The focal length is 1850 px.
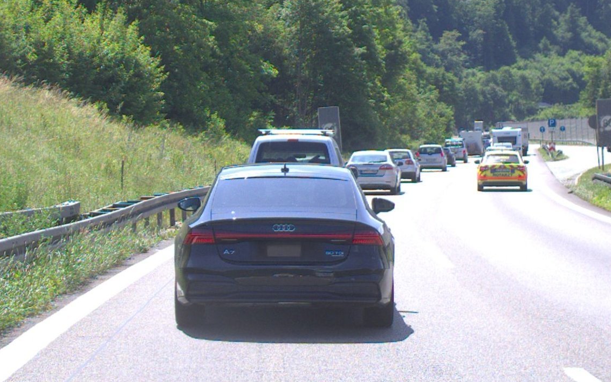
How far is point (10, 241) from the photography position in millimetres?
18009

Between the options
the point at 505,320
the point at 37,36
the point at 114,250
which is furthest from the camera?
the point at 37,36

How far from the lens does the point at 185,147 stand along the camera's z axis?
68538 millimetres

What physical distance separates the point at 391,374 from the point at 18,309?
408 centimetres

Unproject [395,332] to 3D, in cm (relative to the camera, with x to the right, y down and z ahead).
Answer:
(76, 118, 1563)

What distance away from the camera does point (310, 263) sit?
14726 millimetres

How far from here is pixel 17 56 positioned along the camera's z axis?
73705 mm

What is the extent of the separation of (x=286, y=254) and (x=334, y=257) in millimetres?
390

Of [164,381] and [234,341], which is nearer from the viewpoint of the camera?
[164,381]

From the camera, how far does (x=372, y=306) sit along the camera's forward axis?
1471cm

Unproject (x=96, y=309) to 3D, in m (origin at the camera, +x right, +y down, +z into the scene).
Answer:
(-2.01, 1.13, 17.79)

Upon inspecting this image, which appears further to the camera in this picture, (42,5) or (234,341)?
(42,5)

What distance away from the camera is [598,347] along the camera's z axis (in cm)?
1472

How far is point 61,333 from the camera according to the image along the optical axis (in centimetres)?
1541

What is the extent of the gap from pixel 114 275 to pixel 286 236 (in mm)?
7949

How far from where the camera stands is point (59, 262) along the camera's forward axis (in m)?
19.7

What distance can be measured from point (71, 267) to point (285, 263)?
526cm

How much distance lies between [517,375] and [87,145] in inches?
1597

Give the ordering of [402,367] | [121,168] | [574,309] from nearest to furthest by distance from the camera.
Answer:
[402,367] → [574,309] → [121,168]

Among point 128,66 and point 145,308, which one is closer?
point 145,308

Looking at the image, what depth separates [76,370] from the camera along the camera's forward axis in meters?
12.8

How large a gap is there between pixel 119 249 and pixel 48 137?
24.0 meters

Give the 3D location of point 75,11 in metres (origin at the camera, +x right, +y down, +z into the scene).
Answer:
(-9.89, -7.67, 79.30)
